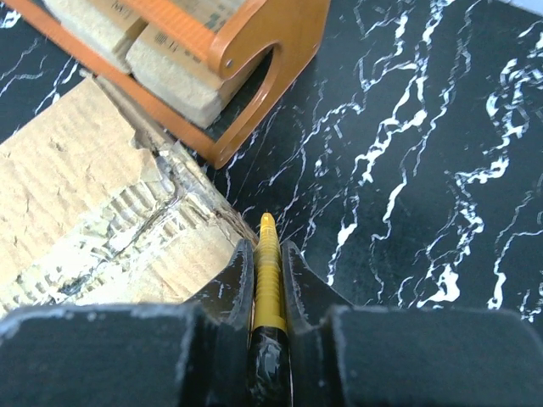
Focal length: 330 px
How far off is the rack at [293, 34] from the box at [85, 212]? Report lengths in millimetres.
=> Around 224 mm, point to point.
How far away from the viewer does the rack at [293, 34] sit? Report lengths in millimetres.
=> Looks like 290 mm.
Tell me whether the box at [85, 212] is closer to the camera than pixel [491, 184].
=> Yes
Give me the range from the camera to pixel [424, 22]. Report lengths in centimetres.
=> Around 40.3 cm.
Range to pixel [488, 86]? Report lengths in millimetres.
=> 392 mm or so.
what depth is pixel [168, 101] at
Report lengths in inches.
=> That's 13.6 in.
